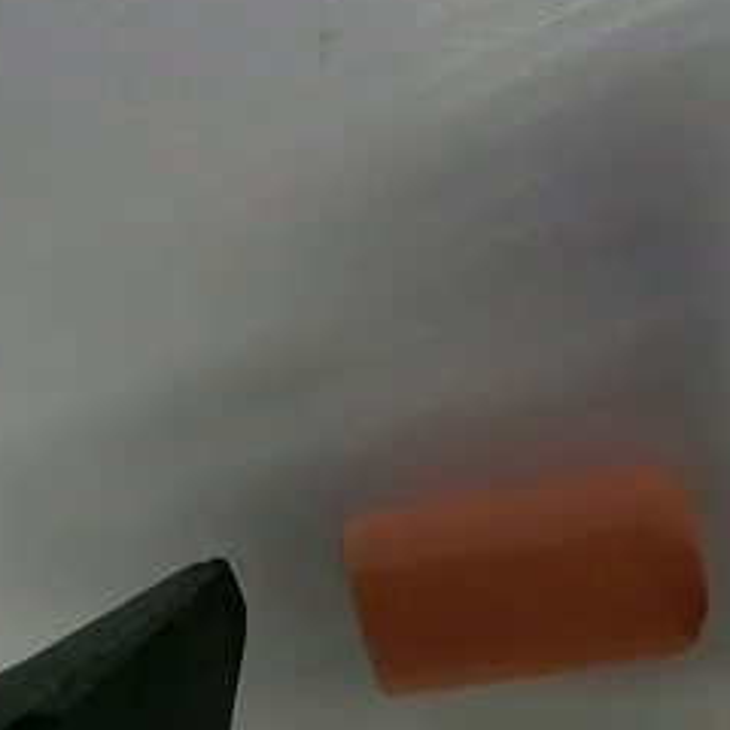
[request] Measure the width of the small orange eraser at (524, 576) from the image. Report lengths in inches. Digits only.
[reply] 0.9
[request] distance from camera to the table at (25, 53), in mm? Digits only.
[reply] 140
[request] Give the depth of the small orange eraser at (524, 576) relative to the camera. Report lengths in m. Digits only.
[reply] 0.143
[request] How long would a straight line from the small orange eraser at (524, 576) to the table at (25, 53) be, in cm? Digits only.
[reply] 8.5
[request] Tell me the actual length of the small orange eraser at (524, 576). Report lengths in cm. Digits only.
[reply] 4.3
